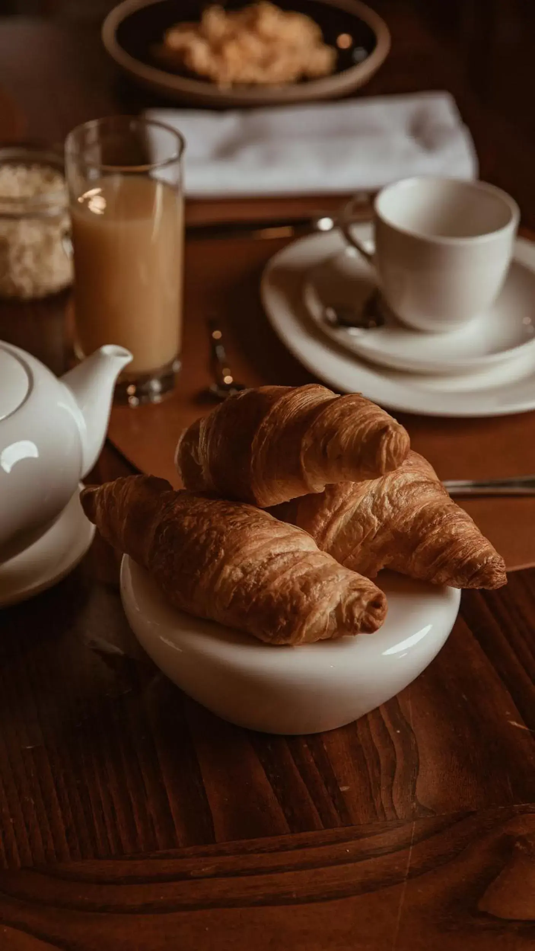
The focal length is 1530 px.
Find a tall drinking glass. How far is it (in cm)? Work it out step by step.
Location: (128, 247)
Opposite edges: (120, 116), (140, 401)
Apparent size = √((140 - 120)² + (401 - 116)²) = 286 px
Physical size ≈ 14.3 cm
Depth = focal length × physical size / apparent size = 1530 × 14.3 / 286 = 76.5 cm
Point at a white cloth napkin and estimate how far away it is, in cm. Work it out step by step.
Location: (323, 147)
Opposite edges: (186, 152), (468, 138)
Apparent size = √((468 - 186)² + (152 - 138)²) = 282 px
Physical size ≈ 18.4 cm
Depth = focal length × physical size / apparent size = 1530 × 18.4 / 282 = 99.8 cm
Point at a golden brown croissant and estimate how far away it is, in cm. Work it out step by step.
Location: (235, 561)
Opposite edges: (81, 496), (377, 627)
Apparent size = √((377 - 81)² + (627 - 496)²) = 324 px
Physical size ≈ 12.0 cm
Depth = focal length × physical size / apparent size = 1530 × 12.0 / 324 = 56.7 cm
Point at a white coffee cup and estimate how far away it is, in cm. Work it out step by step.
Location: (439, 249)
Opposite edges: (382, 291), (509, 196)
Apparent size = √((509 - 382)² + (291 - 196)²) = 159 px
Physical size ≈ 8.1 cm
Depth = focal length × physical size / apparent size = 1530 × 8.1 / 159 = 77.9 cm
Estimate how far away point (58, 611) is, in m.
0.641
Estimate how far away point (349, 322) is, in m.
0.803
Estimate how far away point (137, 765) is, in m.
0.585
